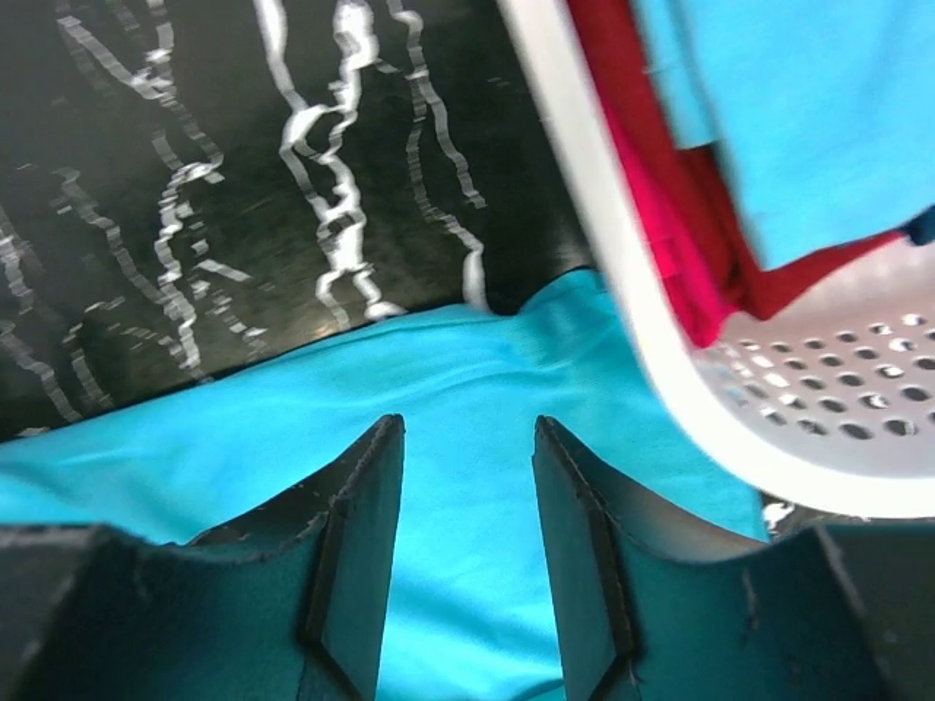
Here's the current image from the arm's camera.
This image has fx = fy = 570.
Should the operator aim the camera further left or right to push the teal cloth near (x=164, y=468) out of the frame sooner?
Right.
Splitting the image down the middle, would the left piece hold more or less of the teal cloth near (x=164, y=468) than the right piece?
More.
